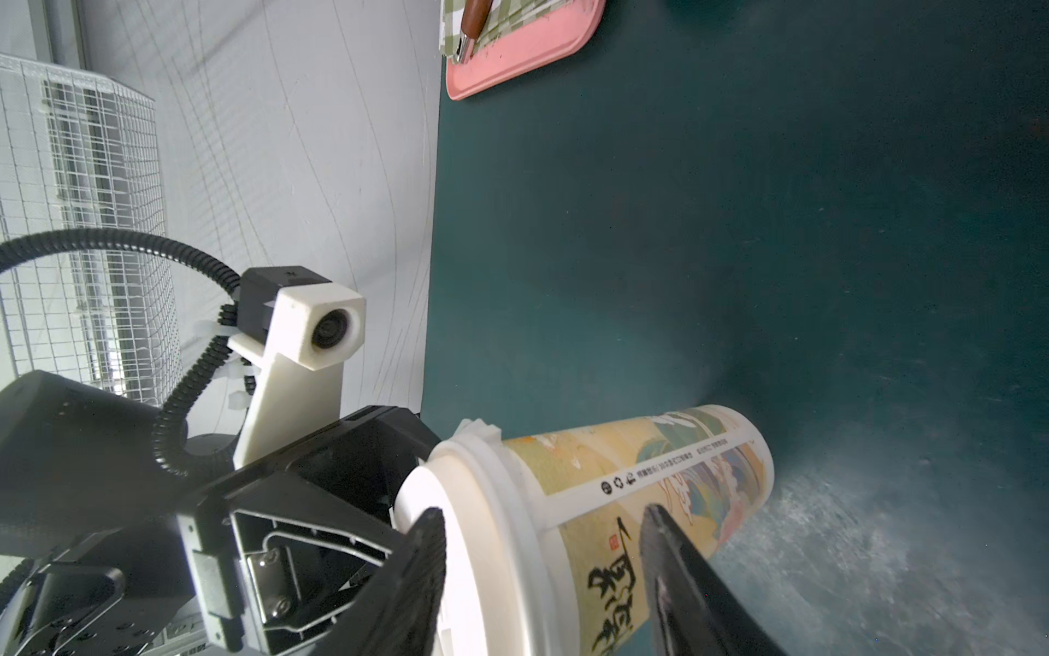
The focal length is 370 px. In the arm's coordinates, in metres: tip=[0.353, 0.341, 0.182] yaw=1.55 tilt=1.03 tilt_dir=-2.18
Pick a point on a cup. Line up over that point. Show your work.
Cup: pixel (544, 499)
Going straight down, the gripper lands at: (797, 434)
Offset right in the picture: about -0.017 m
Offset up in the picture: about -0.001 m
Picture right, in the arm's axes = (cos(yaw), sin(yaw)) = (cos(1.55), sin(1.55)) = (0.021, 1.000)
Picture up, in the arm's axes = (-sin(yaw), cos(yaw)) = (-1.000, 0.021)
Move = offset right * picture right + offset up * picture up = -0.017 * (0.021, 1.000) + (-0.001) * (-1.000, 0.021) = (0.001, -0.017) m
Goal = tip + move = (0.353, 0.341) + (0.001, -0.017) = (0.354, 0.324) m
Distance to move = sqrt(0.001^2 + (-0.017)^2) = 0.017 m
Already lined up (within 0.02 m)? 0.017 < 0.02, so yes
